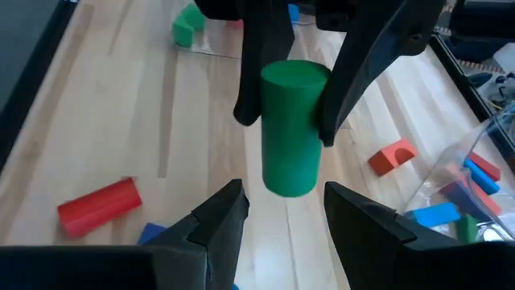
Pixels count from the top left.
Would you disagree or agree that, from the camera's view, the red cylinder @ (90, 210) is not on the gripper's left?
Disagree
With image rows numbered from the top starting at zero, is the row number of the red cylinder @ (90, 210) larger than that of the green cylinder @ (294, 79)?
Yes
Turn the image a quarter turn counterclockwise. Which of the red cylinder @ (90, 210) or the green cylinder @ (294, 79) would then be further left?
The green cylinder
Assuming the green cylinder @ (294, 79) and the red cylinder @ (90, 210) were identical in real size, which would cover fewer pixels, the red cylinder @ (90, 210) or the green cylinder @ (294, 79)?
The red cylinder
If someone said the green cylinder @ (294, 79) is to the right of the red cylinder @ (90, 210) in this photo, would they be right?
Yes
